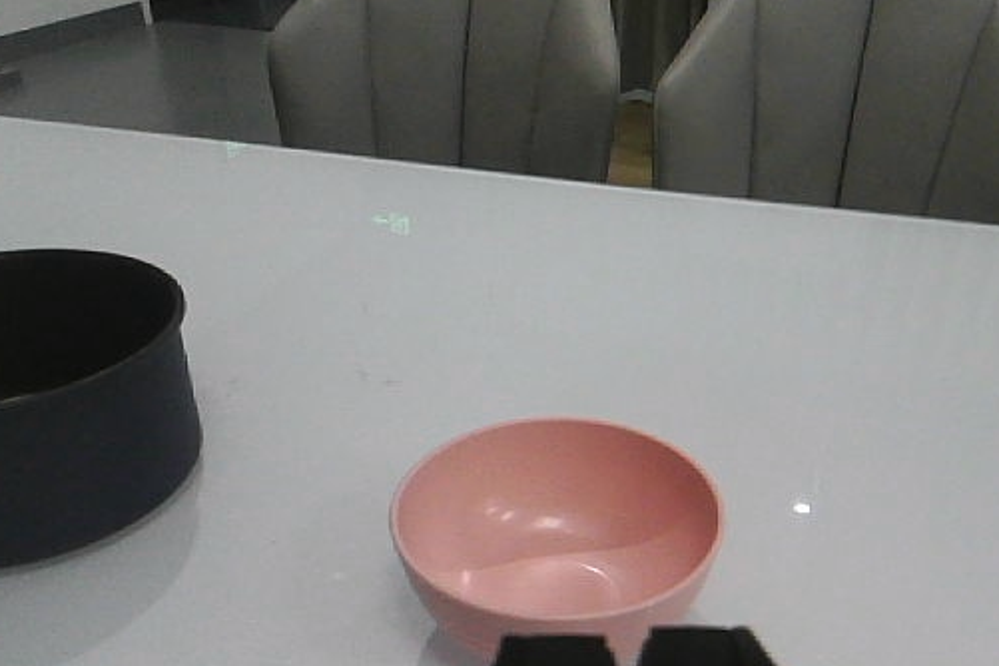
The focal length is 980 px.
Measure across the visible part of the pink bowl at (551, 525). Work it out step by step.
Actual size: about 13.0 cm
Edge pixels: (393, 537), (718, 537)
Apparent size = 718 - 393 = 325 px
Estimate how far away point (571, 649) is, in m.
0.109
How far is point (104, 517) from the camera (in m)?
0.451
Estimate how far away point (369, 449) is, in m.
0.533
